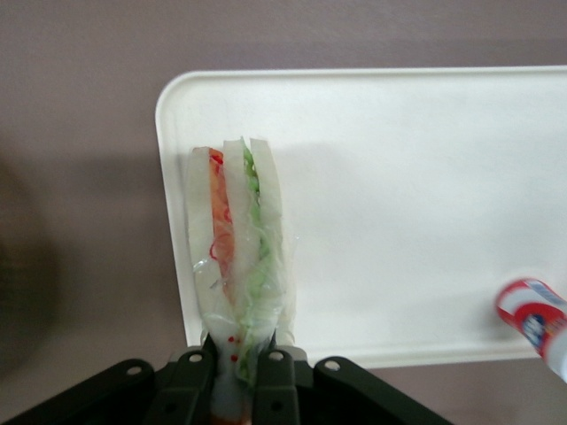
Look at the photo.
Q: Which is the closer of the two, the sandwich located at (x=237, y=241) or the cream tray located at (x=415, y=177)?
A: sandwich
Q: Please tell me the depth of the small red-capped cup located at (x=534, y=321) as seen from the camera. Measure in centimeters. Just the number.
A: 29.3
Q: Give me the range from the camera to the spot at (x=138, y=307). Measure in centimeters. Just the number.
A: 30.9
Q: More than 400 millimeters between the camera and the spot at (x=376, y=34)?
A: No.
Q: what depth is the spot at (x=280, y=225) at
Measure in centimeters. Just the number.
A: 14.2
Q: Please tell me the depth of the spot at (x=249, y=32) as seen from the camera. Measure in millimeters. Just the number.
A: 241
